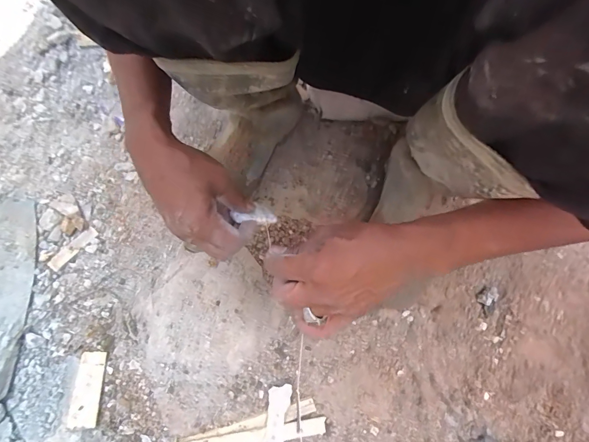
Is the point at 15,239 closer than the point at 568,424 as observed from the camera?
No

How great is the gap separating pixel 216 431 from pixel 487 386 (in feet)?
1.079

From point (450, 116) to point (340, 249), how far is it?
4.93 inches

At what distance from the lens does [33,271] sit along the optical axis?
506mm

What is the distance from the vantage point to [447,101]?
253mm

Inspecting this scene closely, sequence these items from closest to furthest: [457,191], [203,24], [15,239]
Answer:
[203,24]
[457,191]
[15,239]

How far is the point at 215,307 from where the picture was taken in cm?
45.0

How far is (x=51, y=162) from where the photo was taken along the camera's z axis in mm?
581

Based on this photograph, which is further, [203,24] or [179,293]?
[179,293]

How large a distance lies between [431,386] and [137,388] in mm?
369

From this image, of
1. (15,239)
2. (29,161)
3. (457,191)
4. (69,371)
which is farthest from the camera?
(29,161)

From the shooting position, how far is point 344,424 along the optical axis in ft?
1.352

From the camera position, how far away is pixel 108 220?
1.794ft

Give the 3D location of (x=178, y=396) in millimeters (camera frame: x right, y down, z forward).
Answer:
(-145, 217, 413)

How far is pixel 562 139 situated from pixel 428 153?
0.156 m

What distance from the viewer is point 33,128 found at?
600mm

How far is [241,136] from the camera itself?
19.12 inches

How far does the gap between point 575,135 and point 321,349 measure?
1.157ft

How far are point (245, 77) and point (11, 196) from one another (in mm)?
521

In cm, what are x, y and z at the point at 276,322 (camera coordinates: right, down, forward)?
(-2.5, 13.2, 45.0)

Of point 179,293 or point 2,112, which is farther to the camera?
point 2,112

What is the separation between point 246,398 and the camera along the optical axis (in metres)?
0.417

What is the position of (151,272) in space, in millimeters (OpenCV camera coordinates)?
(-219, 78, 505)
